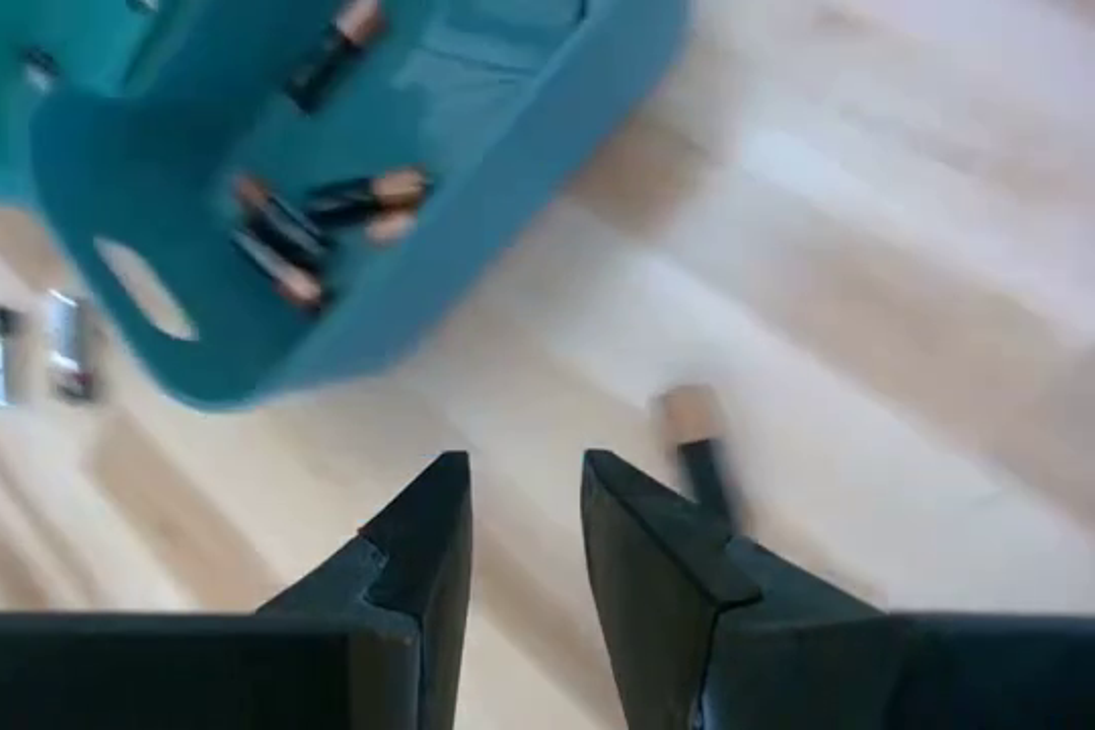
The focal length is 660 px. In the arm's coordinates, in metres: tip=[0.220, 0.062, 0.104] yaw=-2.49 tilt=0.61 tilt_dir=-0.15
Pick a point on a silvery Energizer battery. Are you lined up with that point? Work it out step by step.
Silvery Energizer battery: at (69, 327)
Spot straight below the gripper: (641, 451)
Error right in the image ≈ -0.251 m
Error up in the image ≈ 0.050 m
Image right, in the arm's axes = (cos(yaw), sin(yaw)) = (cos(-2.49), sin(-2.49)) = (-0.795, -0.606)
Image up, in the arm's axes = (-sin(yaw), cos(yaw)) = (0.606, -0.795)
Move = error right × image right + error up × image up = -0.251 × (-0.795, -0.606) + 0.050 × (0.606, -0.795) = (0.230, 0.112) m
New position = tip + move = (0.220, 0.062) + (0.230, 0.112) = (0.450, 0.174) m
Length of the move = √(0.230² + 0.112²) = 0.256 m
Lined up (within 0.02 m)? 0.256 ≥ 0.02, so no
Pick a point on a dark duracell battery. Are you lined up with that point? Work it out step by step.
Dark duracell battery: at (349, 201)
Spot straight below the gripper: (641, 451)
Error right in the image ≈ -0.100 m
Error up in the image ≈ 0.089 m
Image right, in the arm's axes = (cos(yaw), sin(yaw)) = (cos(-2.49), sin(-2.49)) = (-0.795, -0.606)
Image up, in the arm's axes = (-sin(yaw), cos(yaw)) = (0.606, -0.795)
Move = error right × image right + error up × image up = -0.100 × (-0.795, -0.606) + 0.089 × (0.606, -0.795) = (0.133, -0.010) m
New position = tip + move = (0.220, 0.062) + (0.133, -0.010) = (0.353, 0.052) m
Length of the move = √(0.133² + (-0.010)²) = 0.133 m
Lined up (within 0.02 m)? 0.133 ≥ 0.02, so no
